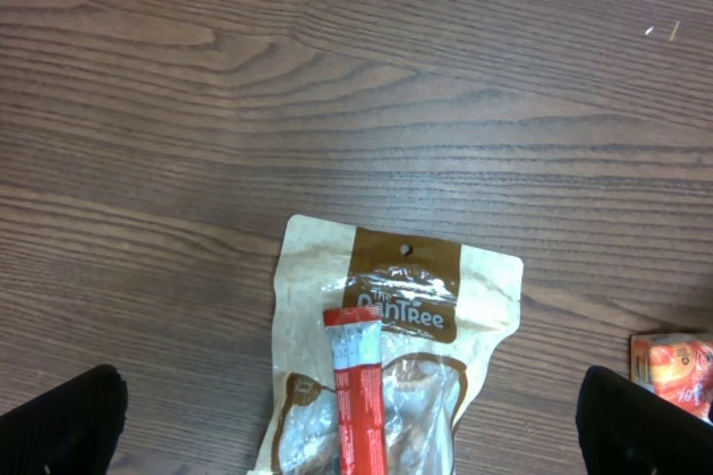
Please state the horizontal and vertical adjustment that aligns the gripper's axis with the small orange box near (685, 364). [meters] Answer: Right 0.211 meters, then down 0.114 meters
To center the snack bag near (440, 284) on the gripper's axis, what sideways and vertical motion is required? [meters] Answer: Right 0.058 meters, then down 0.070 meters
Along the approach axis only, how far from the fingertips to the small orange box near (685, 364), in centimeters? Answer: 13.2 centimeters
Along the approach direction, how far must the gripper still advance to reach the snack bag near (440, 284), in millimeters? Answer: 155 millimeters
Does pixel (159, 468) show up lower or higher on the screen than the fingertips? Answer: Lower
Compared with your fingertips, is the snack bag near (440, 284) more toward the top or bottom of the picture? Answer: Top
